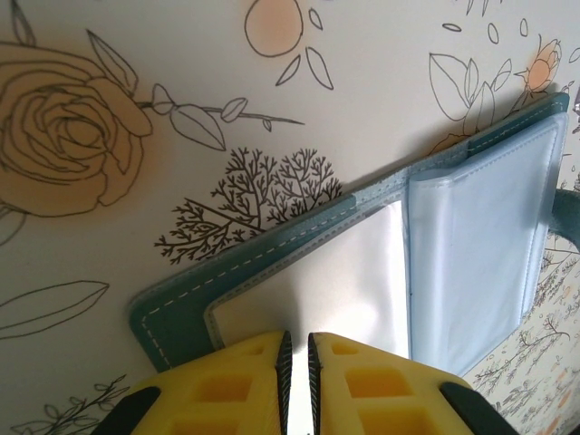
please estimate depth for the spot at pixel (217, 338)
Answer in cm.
8.5 centimeters.

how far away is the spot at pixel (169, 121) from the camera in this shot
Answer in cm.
6.3 centimeters.

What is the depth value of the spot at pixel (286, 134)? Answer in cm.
7.6 centimeters.

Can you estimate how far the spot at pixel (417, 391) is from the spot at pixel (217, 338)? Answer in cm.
4.6 centimeters.

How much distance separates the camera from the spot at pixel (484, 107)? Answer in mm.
110 millimeters.

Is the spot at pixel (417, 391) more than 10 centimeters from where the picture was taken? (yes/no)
No.

